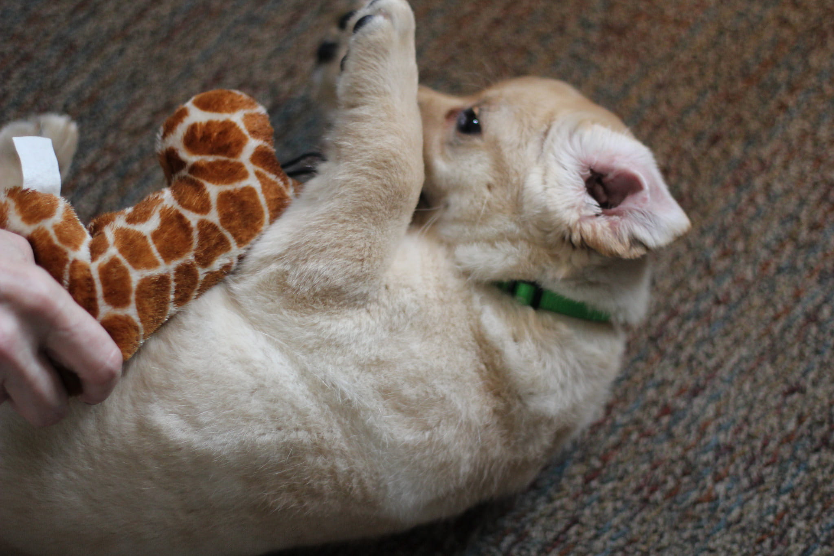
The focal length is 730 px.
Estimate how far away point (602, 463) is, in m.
0.492
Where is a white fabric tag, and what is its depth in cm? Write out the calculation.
Pixel: (38, 164)
Opposite edges: (26, 137), (53, 194)
Span in the image = sqrt((53 - 26)^2 + (194 - 137)^2) = 63 px
Actual span: about 2.9 cm
Depth = focal length * actual span / span in the image = 730 * 2.9 / 63 = 33.6 cm
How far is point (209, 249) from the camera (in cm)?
34.5
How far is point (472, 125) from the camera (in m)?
0.401
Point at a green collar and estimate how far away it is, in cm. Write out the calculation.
Pixel: (550, 301)
Opposite edges: (495, 282), (610, 320)
Span in the image = sqrt((610 - 495)^2 + (320 - 282)^2) = 121 px
Actual span: about 6.2 cm
Depth = focal length * actual span / span in the image = 730 * 6.2 / 121 = 37.4 cm
